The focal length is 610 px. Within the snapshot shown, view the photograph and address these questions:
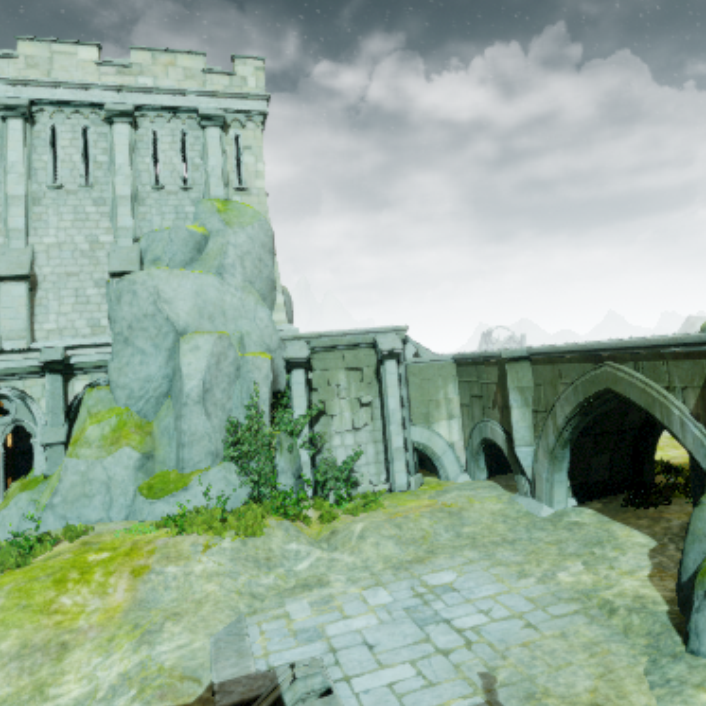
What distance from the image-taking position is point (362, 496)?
2260cm

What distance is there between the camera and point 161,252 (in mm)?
21200

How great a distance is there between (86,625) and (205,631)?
2.58 m

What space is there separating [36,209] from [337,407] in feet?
40.3

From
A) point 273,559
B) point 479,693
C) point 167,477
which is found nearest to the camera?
point 479,693

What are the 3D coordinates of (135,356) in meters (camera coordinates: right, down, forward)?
(-6.86, -0.02, 20.56)

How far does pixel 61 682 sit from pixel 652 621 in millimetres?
10650

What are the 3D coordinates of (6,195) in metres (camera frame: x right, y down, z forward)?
(-11.30, -5.32, 20.96)

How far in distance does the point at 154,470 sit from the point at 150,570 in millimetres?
4933

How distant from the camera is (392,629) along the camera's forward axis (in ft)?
40.3

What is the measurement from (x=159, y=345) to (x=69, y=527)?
5.58m

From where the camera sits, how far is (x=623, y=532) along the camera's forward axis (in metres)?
15.8

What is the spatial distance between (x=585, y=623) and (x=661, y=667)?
1.94 meters

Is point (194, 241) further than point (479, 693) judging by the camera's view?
Yes

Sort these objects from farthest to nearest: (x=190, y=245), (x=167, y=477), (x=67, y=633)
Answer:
(x=190, y=245), (x=167, y=477), (x=67, y=633)

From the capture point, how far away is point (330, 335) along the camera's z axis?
22.7m

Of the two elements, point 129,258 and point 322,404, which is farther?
point 322,404

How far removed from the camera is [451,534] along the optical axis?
17629mm

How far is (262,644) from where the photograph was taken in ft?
40.9

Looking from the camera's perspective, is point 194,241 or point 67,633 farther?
point 194,241

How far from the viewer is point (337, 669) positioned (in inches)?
436

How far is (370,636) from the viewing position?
12097 millimetres

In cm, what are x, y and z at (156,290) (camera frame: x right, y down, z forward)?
(-615, -211, 2001)
